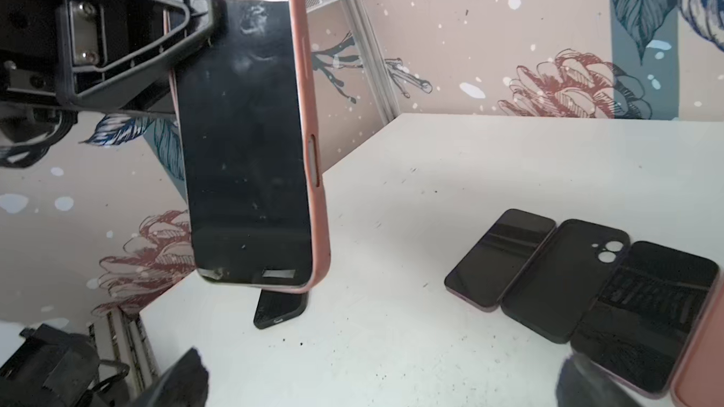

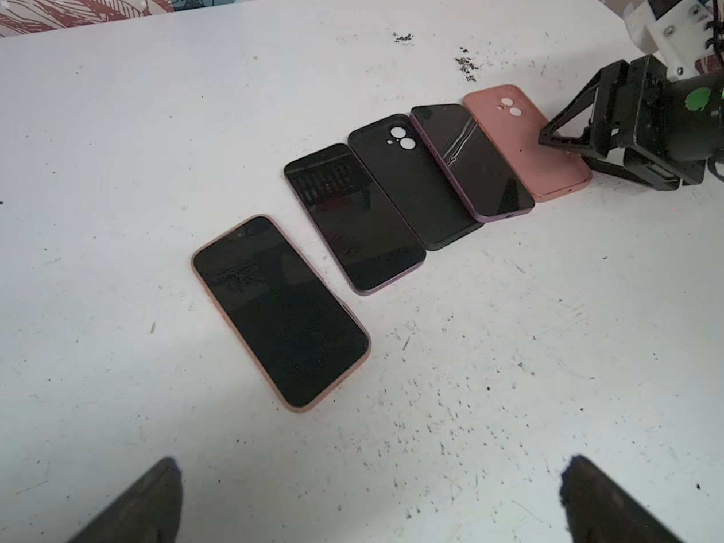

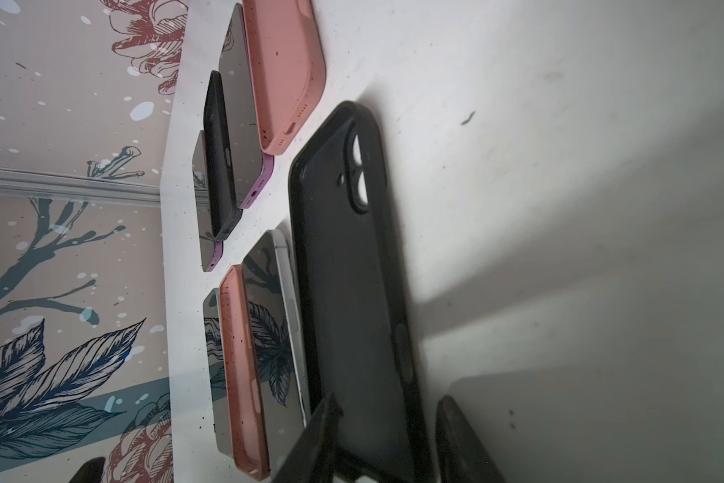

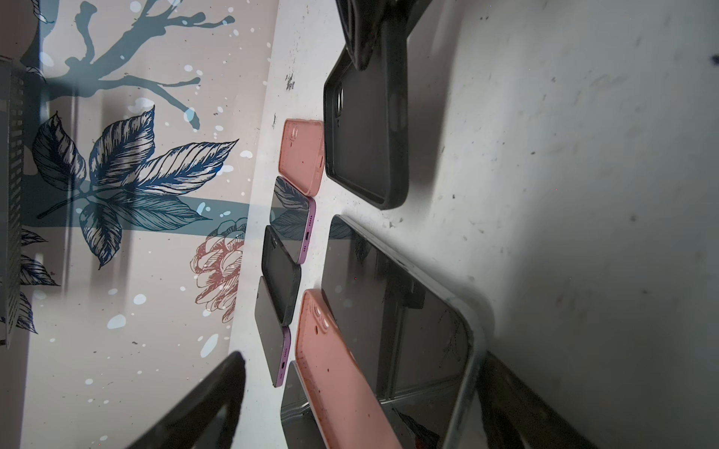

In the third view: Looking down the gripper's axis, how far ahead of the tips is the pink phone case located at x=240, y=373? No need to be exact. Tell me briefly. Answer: Roughly 12 cm.
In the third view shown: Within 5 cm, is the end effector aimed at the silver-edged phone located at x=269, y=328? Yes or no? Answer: No.
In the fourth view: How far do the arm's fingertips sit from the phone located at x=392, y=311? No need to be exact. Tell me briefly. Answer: 5 cm.
